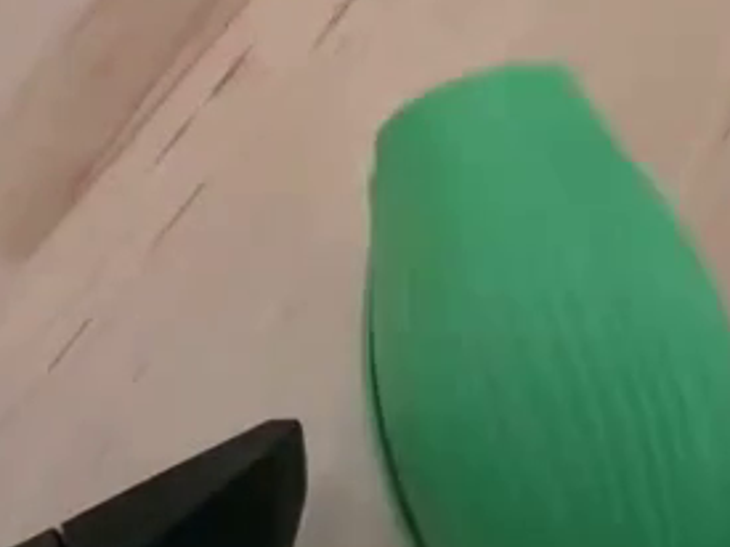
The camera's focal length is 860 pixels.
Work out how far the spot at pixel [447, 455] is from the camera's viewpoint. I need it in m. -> 0.092 meters.
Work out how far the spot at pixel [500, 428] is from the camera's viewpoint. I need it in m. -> 0.089 meters.
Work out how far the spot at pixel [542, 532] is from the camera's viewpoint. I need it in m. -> 0.085 meters.
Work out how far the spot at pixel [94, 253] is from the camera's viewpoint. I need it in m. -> 0.147 meters.
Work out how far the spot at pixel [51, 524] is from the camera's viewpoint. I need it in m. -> 0.131 meters.
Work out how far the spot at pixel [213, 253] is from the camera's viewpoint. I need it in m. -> 0.146 meters.
